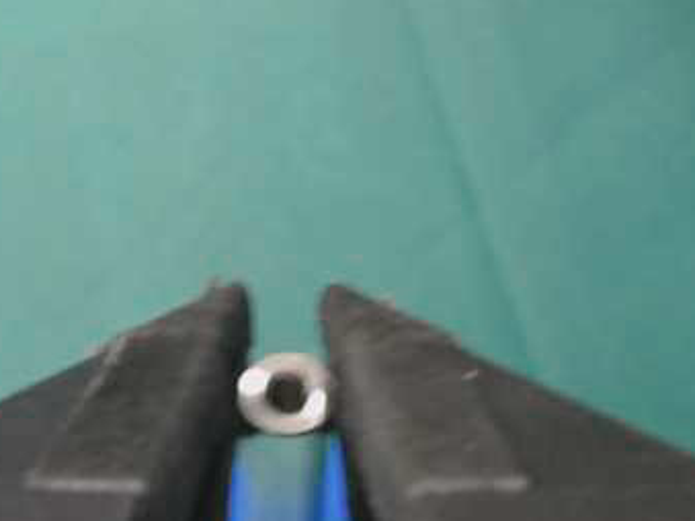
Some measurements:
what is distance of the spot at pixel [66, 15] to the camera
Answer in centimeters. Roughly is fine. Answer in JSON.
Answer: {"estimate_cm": 30}
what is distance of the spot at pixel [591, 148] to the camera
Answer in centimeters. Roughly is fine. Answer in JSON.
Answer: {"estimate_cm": 30}
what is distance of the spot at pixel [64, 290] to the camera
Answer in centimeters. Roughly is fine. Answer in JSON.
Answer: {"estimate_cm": 26}
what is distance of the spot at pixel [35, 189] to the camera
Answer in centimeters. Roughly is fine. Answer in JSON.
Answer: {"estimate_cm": 28}
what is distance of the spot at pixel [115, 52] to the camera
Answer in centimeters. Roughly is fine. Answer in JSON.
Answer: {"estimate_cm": 30}
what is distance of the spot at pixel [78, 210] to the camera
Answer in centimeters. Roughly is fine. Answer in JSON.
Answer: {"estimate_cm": 27}
